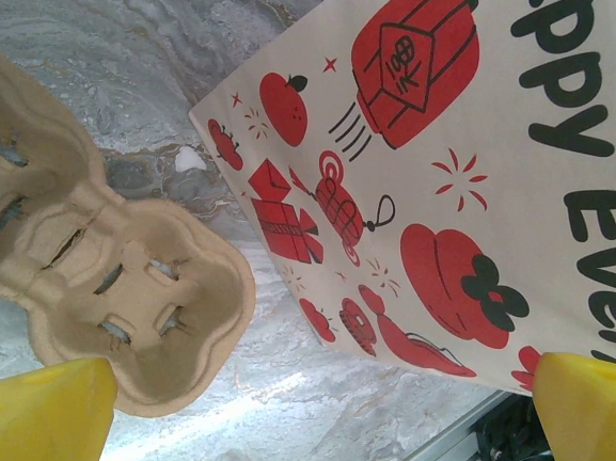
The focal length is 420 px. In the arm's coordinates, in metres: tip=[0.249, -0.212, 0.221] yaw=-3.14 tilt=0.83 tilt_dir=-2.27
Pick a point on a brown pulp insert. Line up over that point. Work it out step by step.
Brown pulp insert: pixel (124, 282)
Going straight down, the gripper lands at: (134, 318)
Offset right in the image ≈ -0.008 m
Offset up in the image ≈ 0.022 m
Image right, in the arm's axes = (cos(yaw), sin(yaw)) = (cos(-3.14), sin(-3.14)) = (-1.000, -0.002)
Image up, in the arm's axes = (-sin(yaw), cos(yaw)) = (0.002, -1.000)
Move = offset right × image right + offset up × image up = -0.008 × (-1.000, -0.002) + 0.022 × (0.002, -1.000) = (0.008, -0.022) m
New position = tip + move = (0.249, -0.212) + (0.008, -0.022) = (0.257, -0.234) m
Length of the move = √(0.008² + (-0.022)²) = 0.023 m
Already lined up (within 0.02 m)? 0.023 ≥ 0.02, so no
